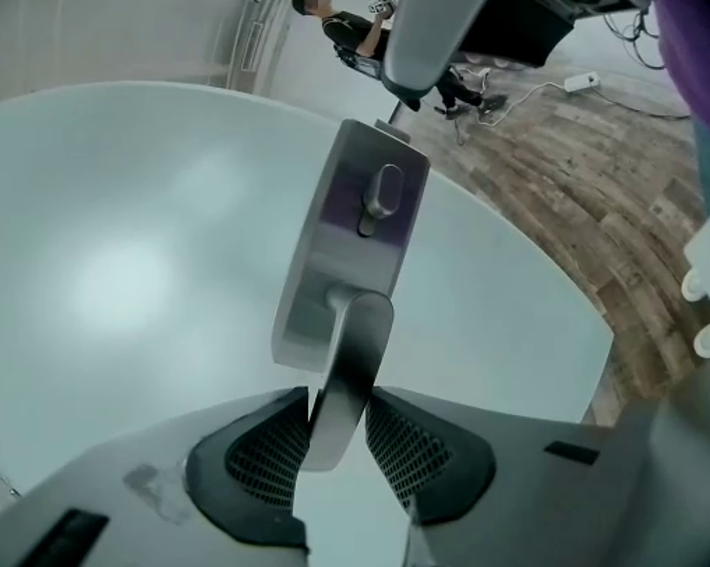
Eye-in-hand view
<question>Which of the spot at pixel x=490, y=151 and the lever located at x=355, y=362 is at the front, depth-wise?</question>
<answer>The lever located at x=355, y=362</answer>
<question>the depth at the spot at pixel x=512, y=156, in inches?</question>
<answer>43.7 in</answer>
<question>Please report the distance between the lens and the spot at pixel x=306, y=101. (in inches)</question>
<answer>131.9 in</answer>
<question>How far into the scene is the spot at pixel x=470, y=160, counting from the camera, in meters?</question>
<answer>1.498 m</answer>
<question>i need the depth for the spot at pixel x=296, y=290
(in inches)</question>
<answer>4.6 in</answer>
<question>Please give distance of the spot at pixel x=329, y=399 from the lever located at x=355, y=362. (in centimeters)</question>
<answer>2.0 cm</answer>
